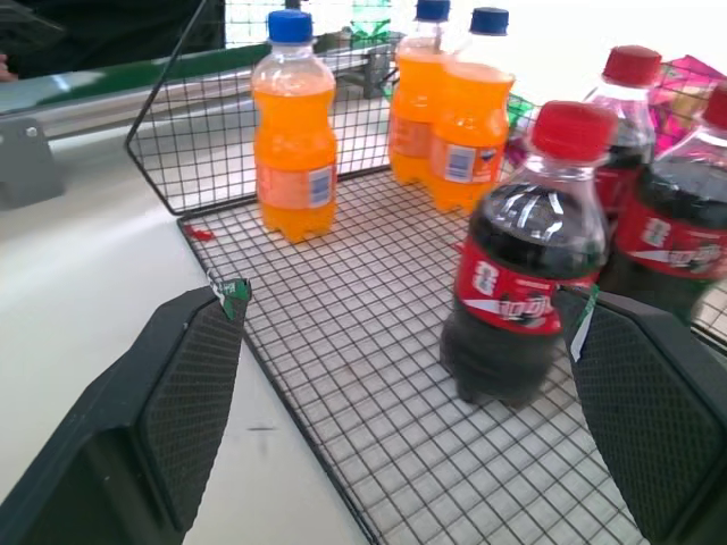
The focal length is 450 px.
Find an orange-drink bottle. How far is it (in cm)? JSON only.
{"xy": [293, 85], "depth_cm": 29.2}
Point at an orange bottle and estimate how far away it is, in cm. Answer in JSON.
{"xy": [415, 102], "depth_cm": 39.3}
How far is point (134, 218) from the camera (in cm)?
37.1
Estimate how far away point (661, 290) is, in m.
0.253
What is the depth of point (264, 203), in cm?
34.1
